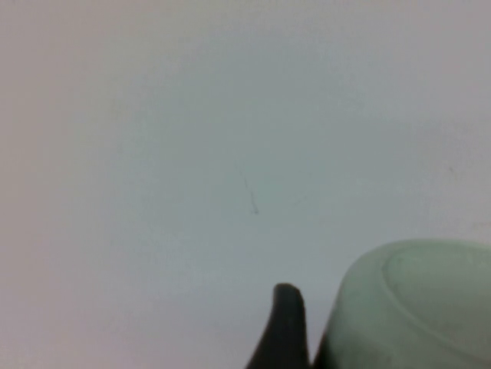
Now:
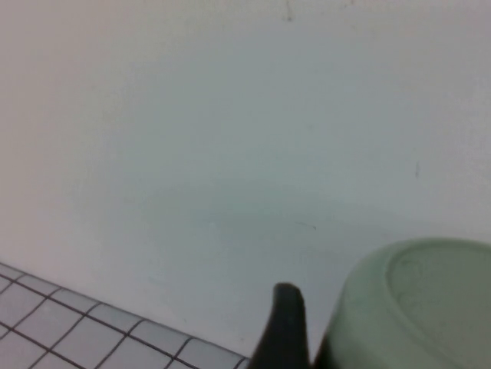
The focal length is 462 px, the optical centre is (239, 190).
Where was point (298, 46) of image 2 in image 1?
[277, 226]
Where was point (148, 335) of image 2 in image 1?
out of view
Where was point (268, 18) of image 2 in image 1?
[251, 207]
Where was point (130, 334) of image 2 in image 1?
out of view
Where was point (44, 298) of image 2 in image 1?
out of view
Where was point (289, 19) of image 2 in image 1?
[268, 207]
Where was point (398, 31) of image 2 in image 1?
[351, 214]
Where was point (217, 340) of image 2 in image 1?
out of view
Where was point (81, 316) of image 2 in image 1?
out of view
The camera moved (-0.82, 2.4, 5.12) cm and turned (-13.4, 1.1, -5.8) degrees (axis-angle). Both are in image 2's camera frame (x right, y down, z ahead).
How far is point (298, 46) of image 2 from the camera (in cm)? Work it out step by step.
In image 1: (277, 226)
Lens distortion: small
With the camera's turn undone = (277, 226) rotated by (13.4, -1.1, 5.8) degrees = (270, 121)
Shift in y = 121 - 46 = 75 px
Pixels from centre = 121 - 190 = -69 px
Depth = (focal length * move down - pixels from centre * move ahead) / shift = (462 * 2.4 - (-69) * 5.12) / 75 = (1108.8 - (-353.28)) / 75 = 1462.08 / 75 = 19.5 cm
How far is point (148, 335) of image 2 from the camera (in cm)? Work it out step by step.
In image 1: out of view, so can't triangulate
Depth by eye ≈ 38.5 cm
